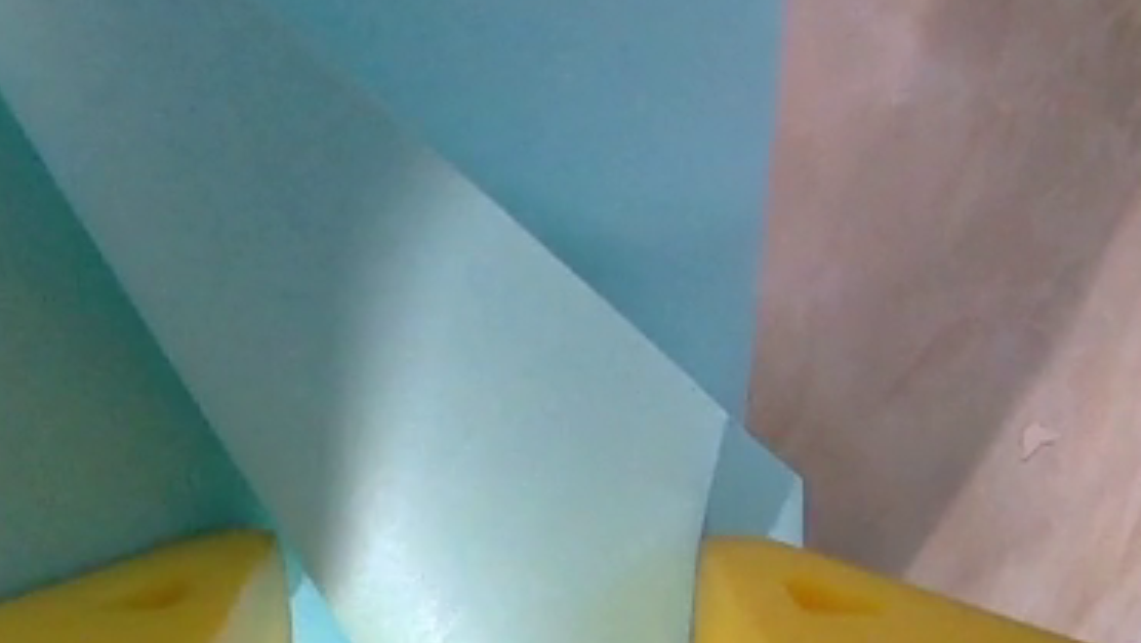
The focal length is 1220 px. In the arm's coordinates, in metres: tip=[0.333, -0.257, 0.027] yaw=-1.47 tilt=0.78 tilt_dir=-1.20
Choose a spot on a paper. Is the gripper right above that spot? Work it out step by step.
Paper: pixel (481, 463)
Spot straight below the gripper: (488, 593)
Error right in the picture ~ -0.006 m
Error up in the picture ~ 0.016 m
Picture right, in the arm's axes = (cos(yaw), sin(yaw)) = (cos(-1.47), sin(-1.47)) = (0.101, -0.995)
Picture up, in the arm's axes = (-sin(yaw), cos(yaw)) = (0.995, 0.101)
Move = error right * picture right + error up * picture up = -0.006 * (0.101, -0.995) + 0.016 * (0.995, 0.101) = (0.015, 0.008) m
Target = tip + move = (0.333, -0.257) + (0.015, 0.008) = (0.348, -0.249) m
Length of the move = sqrt(0.015**2 + 0.008**2) = 0.017 m
Lined up (within 0.02 m)? 0.017 < 0.02, so yes
